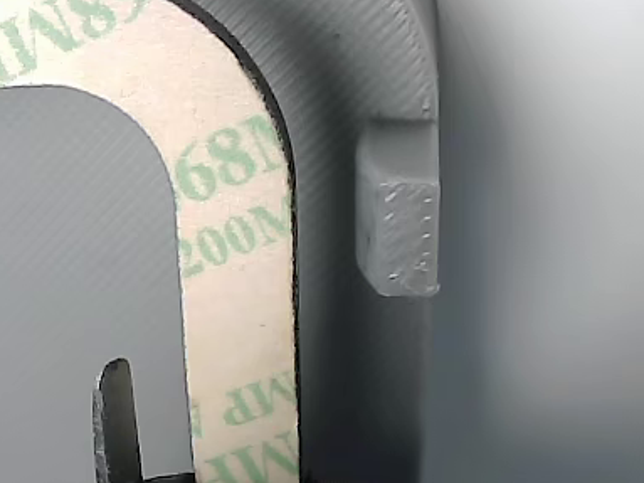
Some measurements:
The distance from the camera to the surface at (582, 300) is 19.6 cm.
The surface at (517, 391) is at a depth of 20.4 cm.
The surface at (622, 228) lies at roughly 19.0 cm from the camera.
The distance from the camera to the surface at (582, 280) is 19.5 cm.
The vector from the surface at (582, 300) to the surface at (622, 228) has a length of 1.5 cm.
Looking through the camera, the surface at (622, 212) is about 18.9 cm away.
